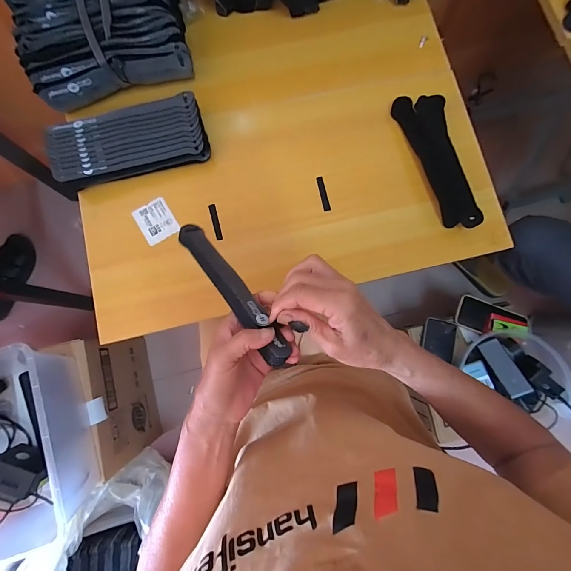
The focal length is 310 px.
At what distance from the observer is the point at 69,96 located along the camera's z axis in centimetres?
43.0

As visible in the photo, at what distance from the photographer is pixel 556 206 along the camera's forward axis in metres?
1.018

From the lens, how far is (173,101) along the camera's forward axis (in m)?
0.431

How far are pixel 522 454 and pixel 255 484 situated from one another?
254 millimetres

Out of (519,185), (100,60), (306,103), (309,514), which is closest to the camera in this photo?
(309,514)

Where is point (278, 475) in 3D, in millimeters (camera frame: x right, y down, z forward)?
(-6, 159, 262)

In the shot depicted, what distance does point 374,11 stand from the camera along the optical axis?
0.508 metres

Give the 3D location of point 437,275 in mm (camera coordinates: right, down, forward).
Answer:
(442, -30, 912)

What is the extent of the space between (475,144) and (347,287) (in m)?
0.384

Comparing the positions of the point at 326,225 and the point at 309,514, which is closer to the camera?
the point at 309,514

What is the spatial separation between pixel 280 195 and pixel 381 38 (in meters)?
0.309

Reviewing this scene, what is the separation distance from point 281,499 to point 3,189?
116.9cm

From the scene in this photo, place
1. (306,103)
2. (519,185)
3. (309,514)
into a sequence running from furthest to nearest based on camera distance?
(519,185), (306,103), (309,514)

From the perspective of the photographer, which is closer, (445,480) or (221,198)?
(445,480)

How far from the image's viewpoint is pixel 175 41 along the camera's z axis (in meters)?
0.411

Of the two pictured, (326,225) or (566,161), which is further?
(566,161)

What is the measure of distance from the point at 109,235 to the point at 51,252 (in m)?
0.716

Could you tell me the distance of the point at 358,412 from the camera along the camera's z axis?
1.104 feet

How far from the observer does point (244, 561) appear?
0.204 m

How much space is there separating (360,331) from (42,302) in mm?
1061

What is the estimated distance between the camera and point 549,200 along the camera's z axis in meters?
1.011

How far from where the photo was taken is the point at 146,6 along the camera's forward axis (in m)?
0.408

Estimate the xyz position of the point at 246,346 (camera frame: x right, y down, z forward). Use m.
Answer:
(-0.034, 0.053, 0.272)
